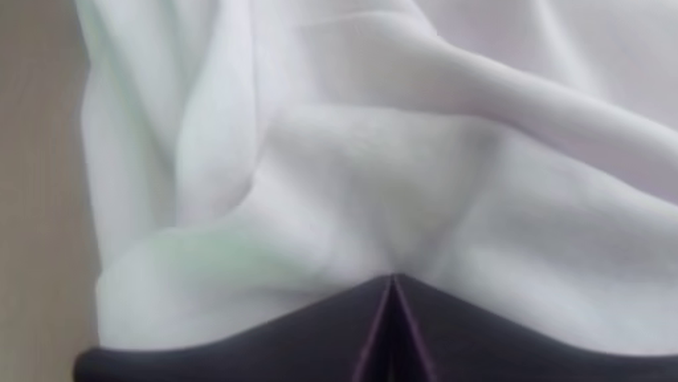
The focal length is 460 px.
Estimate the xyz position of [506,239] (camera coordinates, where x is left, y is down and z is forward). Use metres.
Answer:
(-0.044, 0.013, 0.115)

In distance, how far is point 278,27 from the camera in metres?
0.146

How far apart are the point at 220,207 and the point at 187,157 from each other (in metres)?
0.020

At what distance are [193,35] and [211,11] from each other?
0.011 m

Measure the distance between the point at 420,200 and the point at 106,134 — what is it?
125 millimetres

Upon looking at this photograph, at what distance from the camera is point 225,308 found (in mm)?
136

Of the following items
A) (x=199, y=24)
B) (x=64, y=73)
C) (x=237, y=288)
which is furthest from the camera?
(x=64, y=73)

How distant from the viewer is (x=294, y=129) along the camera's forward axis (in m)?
0.135

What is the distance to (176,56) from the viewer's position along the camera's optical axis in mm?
156

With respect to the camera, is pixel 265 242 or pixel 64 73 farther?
pixel 64 73

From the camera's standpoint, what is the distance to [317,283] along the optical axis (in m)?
0.125

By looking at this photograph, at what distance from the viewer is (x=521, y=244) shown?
0.113 m

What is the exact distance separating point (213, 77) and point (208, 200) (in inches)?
1.59

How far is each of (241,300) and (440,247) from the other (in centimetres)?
6.1

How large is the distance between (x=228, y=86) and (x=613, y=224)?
12.3cm

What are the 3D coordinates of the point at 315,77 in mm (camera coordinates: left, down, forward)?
(8, -35, 140)

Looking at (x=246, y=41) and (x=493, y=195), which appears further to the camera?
(x=246, y=41)

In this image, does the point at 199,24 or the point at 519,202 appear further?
the point at 199,24

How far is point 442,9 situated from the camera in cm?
13.1

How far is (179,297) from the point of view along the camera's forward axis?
0.139 metres

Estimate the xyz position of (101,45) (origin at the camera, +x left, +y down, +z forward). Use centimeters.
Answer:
(10.5, -6.1, 17.2)

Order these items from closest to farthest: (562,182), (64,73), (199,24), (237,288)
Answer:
(562,182), (237,288), (199,24), (64,73)

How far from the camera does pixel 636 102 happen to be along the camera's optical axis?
0.107 metres
